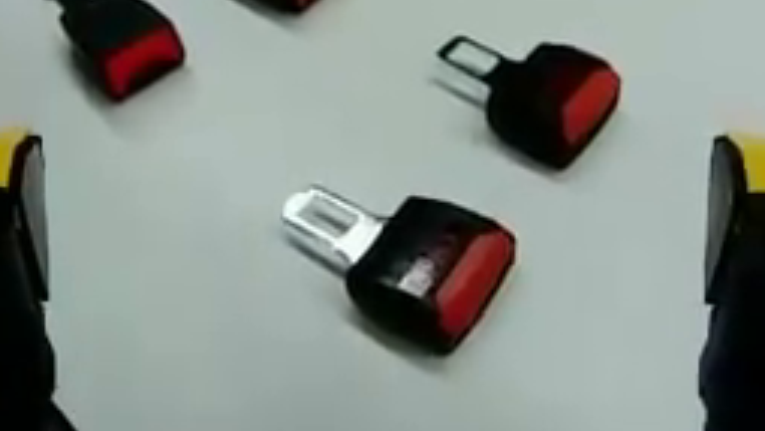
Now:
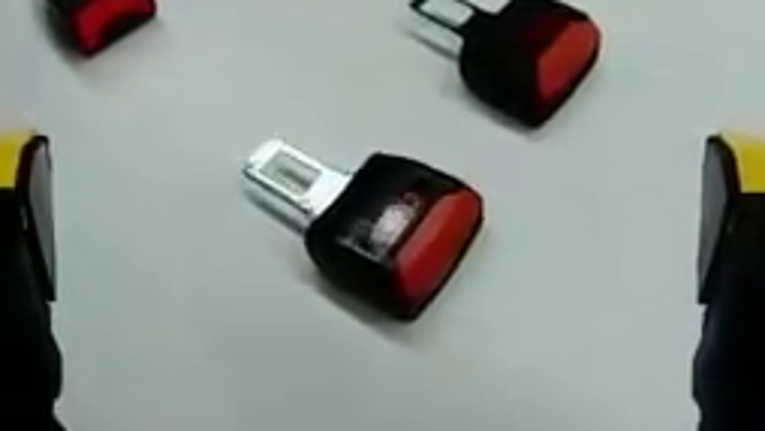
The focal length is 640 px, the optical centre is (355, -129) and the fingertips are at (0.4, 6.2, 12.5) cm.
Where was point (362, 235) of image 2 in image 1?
[402, 274]
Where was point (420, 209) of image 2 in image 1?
[457, 249]
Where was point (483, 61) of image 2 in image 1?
[509, 109]
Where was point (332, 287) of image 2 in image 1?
[372, 326]
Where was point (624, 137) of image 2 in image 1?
[643, 178]
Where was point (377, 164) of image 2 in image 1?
[414, 206]
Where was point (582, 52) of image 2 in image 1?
[604, 99]
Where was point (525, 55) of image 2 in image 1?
[550, 102]
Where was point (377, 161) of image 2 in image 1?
[413, 204]
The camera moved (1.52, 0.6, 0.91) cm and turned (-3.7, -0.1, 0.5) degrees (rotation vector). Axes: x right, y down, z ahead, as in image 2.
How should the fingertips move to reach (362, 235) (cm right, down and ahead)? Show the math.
Same point in image 1: (402, 274)
Lens distortion: too large to triangulate
Depth by eye ≈ 18.2 cm
Right of the camera ≈ 0.2 cm
Down from the camera ≈ 11.7 cm
From the fingertips = (right, down, depth) − fingertips = (0.2, 11.7, 18.2) − (0.4, 6.2, 12.5) = (-0.2, 5.5, 5.7) cm
Between the fingers? no
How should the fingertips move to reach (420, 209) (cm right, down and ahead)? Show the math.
Same point in image 1: (457, 249)
Lens distortion: too large to triangulate
Depth by eye ≈ 18.7 cm
Right of the camera ≈ 2.1 cm
Down from the camera ≈ 11.0 cm
From the fingertips = (right, down, depth) − fingertips = (2.1, 11.0, 18.7) − (0.4, 6.2, 12.5) = (1.7, 4.8, 6.2) cm
Between the fingers? no
